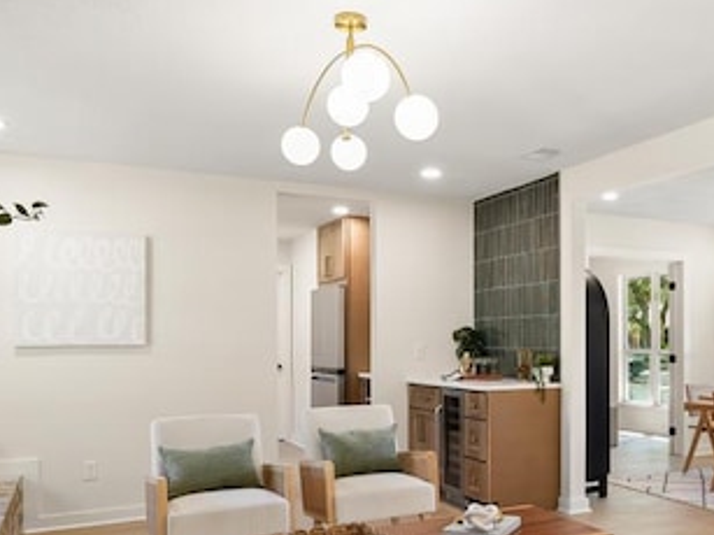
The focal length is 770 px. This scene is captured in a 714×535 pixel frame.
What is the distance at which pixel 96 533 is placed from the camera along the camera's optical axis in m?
5.12

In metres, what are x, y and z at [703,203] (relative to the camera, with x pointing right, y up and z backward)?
(3.09, 0.58, -6.44)

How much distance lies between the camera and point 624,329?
9.05m

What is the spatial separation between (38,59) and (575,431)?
3831mm

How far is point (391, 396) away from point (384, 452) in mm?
1753

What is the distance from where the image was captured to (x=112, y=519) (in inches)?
214

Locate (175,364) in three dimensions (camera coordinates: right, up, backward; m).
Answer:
(-1.21, -0.68, -5.68)

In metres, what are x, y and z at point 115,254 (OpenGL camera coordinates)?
(-1.56, 0.08, -5.55)

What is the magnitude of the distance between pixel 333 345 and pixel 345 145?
170 inches

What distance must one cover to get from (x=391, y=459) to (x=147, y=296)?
7.14 feet

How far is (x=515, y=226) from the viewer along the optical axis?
19.3 ft

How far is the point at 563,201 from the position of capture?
5272 mm

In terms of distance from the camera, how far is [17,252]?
212 inches

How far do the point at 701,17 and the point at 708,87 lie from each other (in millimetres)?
845

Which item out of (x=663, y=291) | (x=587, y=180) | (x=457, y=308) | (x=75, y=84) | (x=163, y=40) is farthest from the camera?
(x=663, y=291)

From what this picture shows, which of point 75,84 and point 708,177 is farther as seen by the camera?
point 708,177

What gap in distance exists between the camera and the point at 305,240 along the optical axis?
8.67 metres

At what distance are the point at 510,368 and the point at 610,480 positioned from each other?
138 centimetres

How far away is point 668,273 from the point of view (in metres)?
7.85

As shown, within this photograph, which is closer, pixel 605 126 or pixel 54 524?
pixel 605 126

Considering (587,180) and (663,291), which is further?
(663,291)

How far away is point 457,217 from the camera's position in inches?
256

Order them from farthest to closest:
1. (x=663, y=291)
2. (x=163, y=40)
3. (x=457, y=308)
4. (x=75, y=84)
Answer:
(x=663, y=291) > (x=457, y=308) > (x=75, y=84) > (x=163, y=40)
